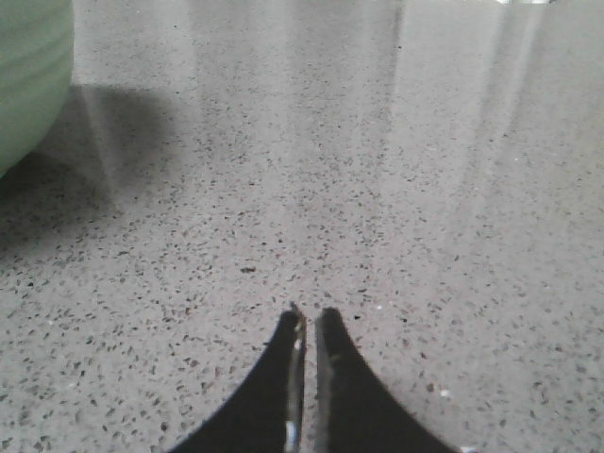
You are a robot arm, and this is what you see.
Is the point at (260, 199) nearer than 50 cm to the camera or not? yes
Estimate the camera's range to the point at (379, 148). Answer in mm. About 275 mm.
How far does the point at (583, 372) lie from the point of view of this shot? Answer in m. The depth is 0.154 m.
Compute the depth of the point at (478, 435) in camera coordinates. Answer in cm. Depth: 13.6 cm.
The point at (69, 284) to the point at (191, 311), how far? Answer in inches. ~2.0 in
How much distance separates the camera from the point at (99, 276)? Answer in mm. The depth is 186 mm.
